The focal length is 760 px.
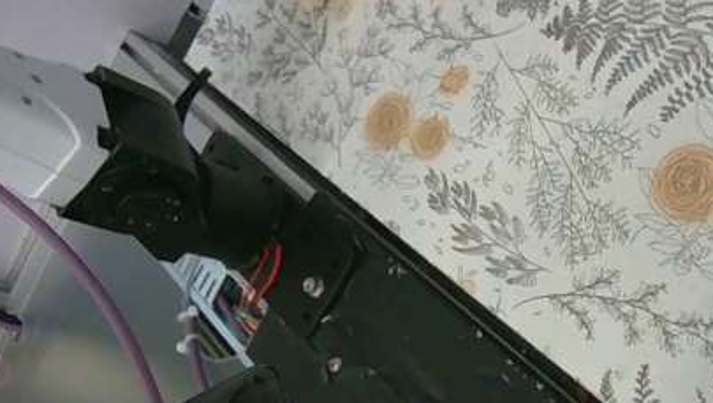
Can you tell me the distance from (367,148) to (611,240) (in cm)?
19.6

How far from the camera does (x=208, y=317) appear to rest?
0.590m

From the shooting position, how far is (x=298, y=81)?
0.590 m

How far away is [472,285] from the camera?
430 millimetres

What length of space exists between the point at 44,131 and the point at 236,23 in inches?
11.08

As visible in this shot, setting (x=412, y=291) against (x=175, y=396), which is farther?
(x=175, y=396)

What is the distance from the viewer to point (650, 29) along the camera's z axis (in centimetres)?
39.4

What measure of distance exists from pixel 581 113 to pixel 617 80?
0.084 feet

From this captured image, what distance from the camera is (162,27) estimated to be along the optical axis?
79.8 centimetres

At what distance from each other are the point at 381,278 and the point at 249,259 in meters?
0.108

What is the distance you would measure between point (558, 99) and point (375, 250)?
149 mm

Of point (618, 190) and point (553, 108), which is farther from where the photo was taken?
point (553, 108)

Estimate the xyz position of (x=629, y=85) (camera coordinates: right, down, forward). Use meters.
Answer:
(0.144, -0.062, 0.394)

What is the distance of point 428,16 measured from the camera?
20.20 inches

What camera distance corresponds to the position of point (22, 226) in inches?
31.91

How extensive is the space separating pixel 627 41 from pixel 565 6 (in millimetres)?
50

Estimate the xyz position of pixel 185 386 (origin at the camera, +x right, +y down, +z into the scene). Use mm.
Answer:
(-123, 137, 583)

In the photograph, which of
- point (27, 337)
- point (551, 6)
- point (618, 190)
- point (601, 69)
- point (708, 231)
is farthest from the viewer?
point (27, 337)

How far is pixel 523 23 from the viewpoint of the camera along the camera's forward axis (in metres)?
0.456

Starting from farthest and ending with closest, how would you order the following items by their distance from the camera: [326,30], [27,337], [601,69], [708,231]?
1. [27,337]
2. [326,30]
3. [601,69]
4. [708,231]

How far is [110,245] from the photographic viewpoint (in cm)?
71.0

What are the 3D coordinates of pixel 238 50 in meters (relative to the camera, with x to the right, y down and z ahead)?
(-0.090, -0.119, 0.656)

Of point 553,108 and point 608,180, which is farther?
point 553,108
